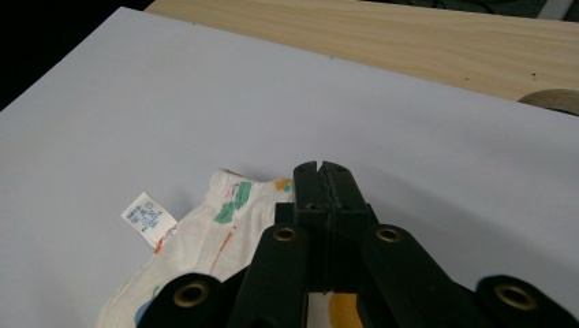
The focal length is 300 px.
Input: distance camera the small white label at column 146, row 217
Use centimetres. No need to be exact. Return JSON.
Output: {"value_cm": 17}
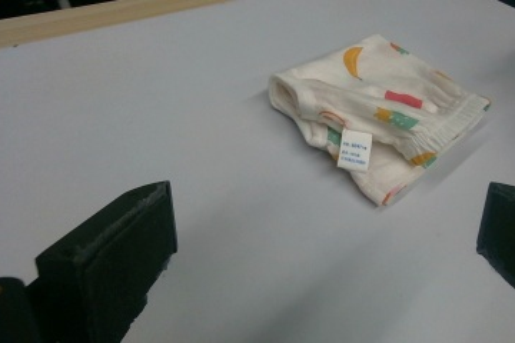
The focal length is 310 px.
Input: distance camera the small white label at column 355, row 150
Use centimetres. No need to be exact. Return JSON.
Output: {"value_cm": 21}
